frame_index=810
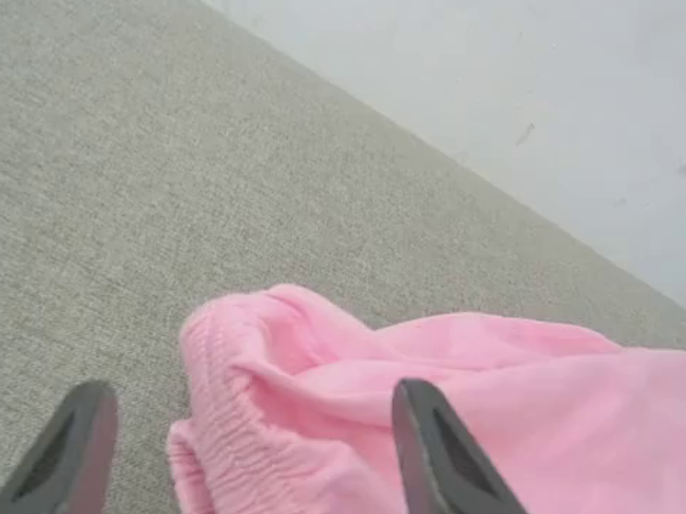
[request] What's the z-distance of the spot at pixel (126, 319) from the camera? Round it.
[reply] 0.19 m
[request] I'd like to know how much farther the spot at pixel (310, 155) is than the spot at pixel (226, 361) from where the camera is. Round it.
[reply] 0.17 m
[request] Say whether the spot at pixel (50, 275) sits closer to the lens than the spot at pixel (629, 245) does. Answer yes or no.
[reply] Yes
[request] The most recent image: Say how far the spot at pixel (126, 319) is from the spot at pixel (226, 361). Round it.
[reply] 0.06 m
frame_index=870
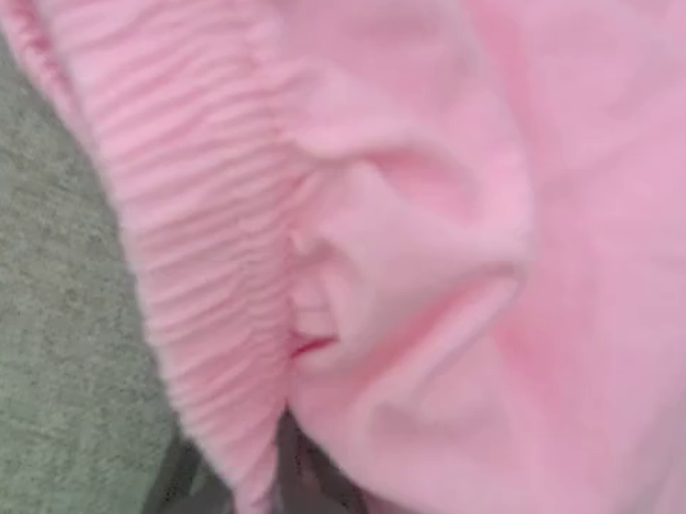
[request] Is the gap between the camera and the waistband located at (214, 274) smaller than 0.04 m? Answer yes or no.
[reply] No
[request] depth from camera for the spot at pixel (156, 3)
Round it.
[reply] 0.08 m
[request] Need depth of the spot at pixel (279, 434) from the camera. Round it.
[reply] 0.08 m
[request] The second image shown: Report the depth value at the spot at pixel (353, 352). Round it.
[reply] 0.08 m
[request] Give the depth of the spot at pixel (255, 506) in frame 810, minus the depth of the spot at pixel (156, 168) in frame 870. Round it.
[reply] 0.06 m
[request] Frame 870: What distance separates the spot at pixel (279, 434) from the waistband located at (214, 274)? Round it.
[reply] 0.02 m
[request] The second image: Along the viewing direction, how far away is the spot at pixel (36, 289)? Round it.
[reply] 0.09 m
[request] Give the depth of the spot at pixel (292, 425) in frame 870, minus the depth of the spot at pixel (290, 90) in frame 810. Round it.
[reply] -0.28 m
